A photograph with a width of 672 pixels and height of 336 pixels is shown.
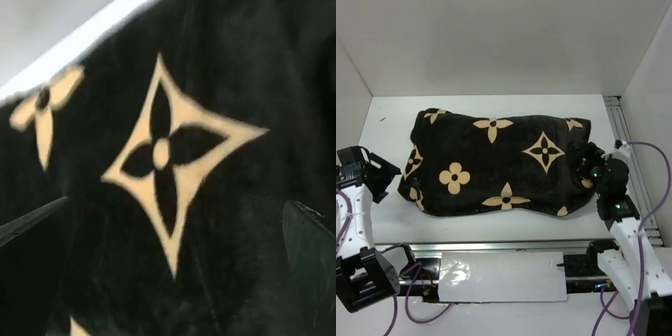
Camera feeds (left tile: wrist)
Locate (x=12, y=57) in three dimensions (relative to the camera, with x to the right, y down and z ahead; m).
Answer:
(-0.320, -0.229, 0.767)

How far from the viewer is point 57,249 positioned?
136mm

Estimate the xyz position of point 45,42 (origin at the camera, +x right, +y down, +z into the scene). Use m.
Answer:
(-0.240, -0.247, 0.727)

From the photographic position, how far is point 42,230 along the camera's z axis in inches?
4.81

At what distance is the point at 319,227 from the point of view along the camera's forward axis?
108 mm

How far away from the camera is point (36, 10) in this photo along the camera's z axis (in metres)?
0.648

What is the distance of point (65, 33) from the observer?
2.304ft

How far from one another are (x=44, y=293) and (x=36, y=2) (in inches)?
24.72

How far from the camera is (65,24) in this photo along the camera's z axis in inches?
26.80

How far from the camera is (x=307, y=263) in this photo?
11.8 cm

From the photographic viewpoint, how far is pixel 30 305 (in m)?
0.115

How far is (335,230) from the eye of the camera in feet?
0.346

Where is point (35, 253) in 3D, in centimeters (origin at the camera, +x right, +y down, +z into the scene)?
(-4.1, 2.7, 11.7)
